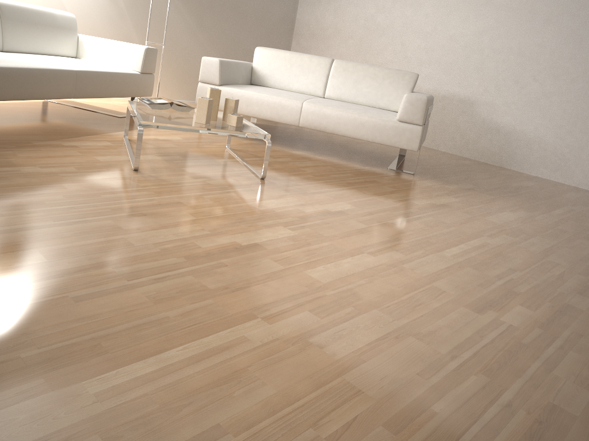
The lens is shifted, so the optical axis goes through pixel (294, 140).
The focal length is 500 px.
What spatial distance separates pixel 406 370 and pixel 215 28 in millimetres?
5050

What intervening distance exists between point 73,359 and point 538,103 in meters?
4.57

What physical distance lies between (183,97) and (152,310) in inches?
180

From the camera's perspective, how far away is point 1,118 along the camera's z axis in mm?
3168

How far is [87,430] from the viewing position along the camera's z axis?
2.80 feet

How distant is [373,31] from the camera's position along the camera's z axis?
5.85 m

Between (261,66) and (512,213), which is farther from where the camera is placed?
(261,66)

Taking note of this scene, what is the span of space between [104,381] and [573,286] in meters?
1.74

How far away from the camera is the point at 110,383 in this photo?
38.4 inches

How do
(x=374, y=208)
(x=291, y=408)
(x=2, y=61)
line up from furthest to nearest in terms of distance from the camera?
(x=2, y=61) → (x=374, y=208) → (x=291, y=408)

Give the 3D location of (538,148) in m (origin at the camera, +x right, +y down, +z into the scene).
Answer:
(2.24, 0.08, 4.64)

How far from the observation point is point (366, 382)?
1.12 metres

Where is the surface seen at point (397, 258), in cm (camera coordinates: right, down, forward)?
(39, 45, 192)

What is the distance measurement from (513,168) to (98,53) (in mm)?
3834

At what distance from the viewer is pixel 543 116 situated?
4610 millimetres

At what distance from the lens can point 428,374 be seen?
119 centimetres

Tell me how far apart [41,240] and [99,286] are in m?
0.35

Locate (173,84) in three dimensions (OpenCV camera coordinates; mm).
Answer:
(-1323, -609, 5530)

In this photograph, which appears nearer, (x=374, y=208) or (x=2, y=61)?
(x=374, y=208)

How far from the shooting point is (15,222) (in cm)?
164

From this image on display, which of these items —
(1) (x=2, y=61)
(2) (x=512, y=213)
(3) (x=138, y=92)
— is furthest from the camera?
(3) (x=138, y=92)

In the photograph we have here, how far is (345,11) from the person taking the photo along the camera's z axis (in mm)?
6112
